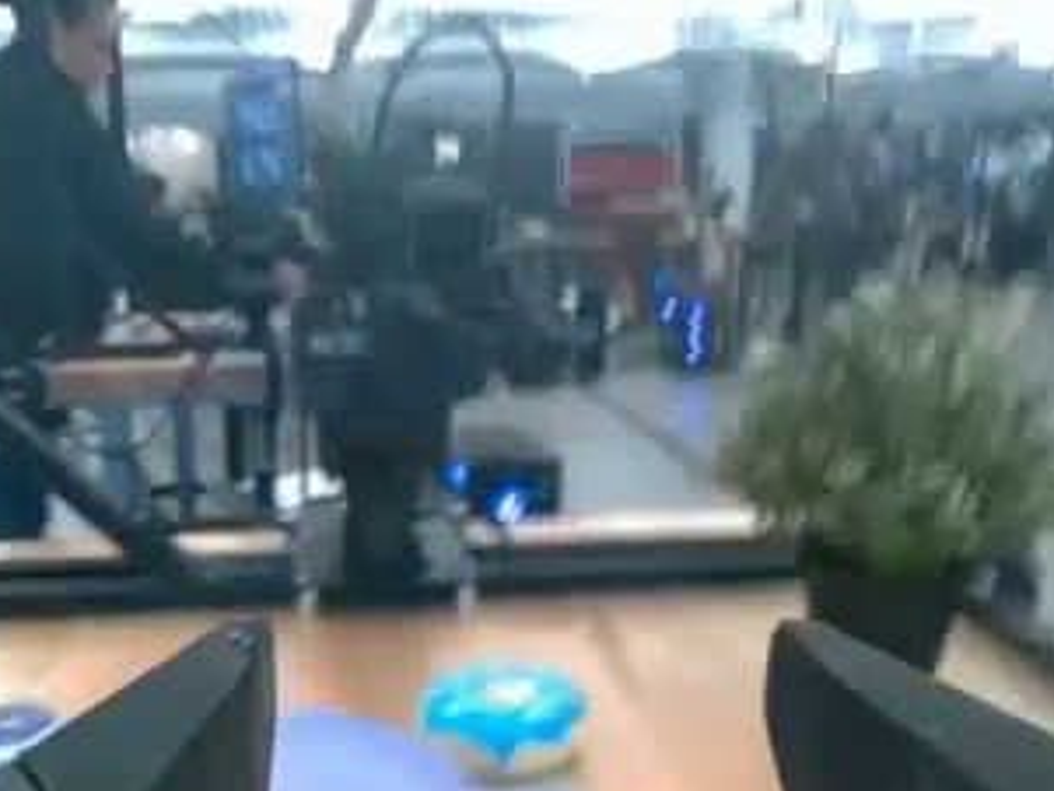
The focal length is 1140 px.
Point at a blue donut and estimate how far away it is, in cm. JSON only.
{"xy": [505, 719], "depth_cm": 54.8}
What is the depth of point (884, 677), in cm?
9.5
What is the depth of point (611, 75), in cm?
436.1
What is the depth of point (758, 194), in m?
4.45
